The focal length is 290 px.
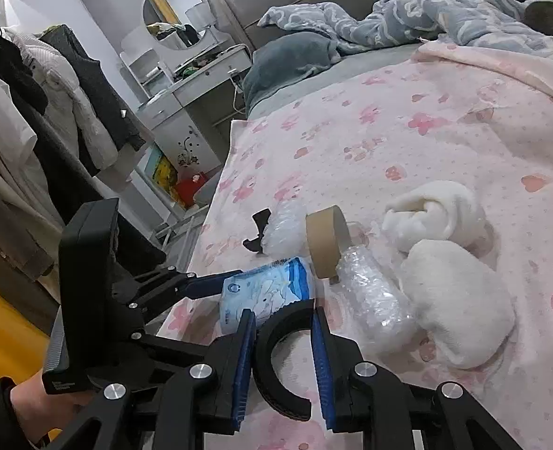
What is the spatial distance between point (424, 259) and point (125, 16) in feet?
7.305

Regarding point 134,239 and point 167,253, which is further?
point 167,253

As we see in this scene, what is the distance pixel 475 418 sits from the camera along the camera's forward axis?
47 mm

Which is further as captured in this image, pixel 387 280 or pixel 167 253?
pixel 167 253

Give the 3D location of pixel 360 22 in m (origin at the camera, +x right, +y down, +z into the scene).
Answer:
(0.303, -0.755, 0.848)

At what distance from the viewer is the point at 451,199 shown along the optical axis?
0.464ft

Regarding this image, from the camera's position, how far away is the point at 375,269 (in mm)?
159

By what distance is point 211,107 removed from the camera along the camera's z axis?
1.745 metres

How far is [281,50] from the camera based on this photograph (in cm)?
94.7

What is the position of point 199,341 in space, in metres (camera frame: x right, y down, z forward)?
(-0.067, 0.100, 0.231)

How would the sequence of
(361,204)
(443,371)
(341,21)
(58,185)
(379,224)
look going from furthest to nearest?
1. (341,21)
2. (58,185)
3. (361,204)
4. (379,224)
5. (443,371)

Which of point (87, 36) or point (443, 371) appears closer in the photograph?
point (443, 371)

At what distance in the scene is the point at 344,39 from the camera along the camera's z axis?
36.97 inches

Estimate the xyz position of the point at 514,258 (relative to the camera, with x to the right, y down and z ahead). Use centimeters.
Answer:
(15.4, 1.9, 14.0)

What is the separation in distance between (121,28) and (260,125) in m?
1.724

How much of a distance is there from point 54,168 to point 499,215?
2.823ft

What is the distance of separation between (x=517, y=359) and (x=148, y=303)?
242mm

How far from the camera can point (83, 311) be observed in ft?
0.385

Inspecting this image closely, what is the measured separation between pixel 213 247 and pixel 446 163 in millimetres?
274

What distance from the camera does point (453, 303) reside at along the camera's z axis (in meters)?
0.102

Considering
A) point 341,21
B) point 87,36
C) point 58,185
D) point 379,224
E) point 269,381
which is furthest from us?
point 87,36

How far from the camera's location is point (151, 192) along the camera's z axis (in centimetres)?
144.5

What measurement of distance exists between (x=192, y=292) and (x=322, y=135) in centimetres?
31.0
